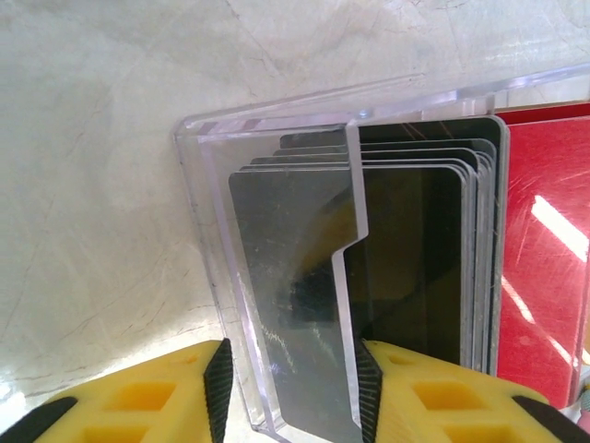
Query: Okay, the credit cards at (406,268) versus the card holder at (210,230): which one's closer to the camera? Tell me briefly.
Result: That would be the credit cards.
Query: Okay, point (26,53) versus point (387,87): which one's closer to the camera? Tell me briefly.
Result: That would be point (26,53).
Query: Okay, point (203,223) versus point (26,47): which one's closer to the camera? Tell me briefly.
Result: That would be point (26,47).
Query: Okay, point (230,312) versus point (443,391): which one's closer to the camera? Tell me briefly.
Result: That would be point (443,391).
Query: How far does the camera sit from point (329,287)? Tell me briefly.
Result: That's 86 mm.
